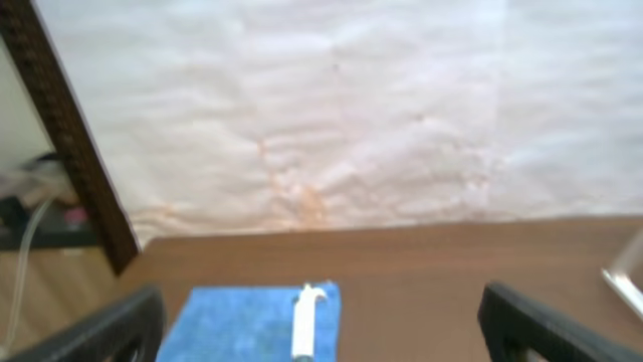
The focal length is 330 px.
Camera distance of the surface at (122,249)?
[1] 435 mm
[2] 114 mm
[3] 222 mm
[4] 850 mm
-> 4
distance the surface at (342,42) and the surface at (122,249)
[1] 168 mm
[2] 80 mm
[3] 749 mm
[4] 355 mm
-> 3
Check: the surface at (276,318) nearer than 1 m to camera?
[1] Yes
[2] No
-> 1
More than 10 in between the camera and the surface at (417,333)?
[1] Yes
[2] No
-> 1
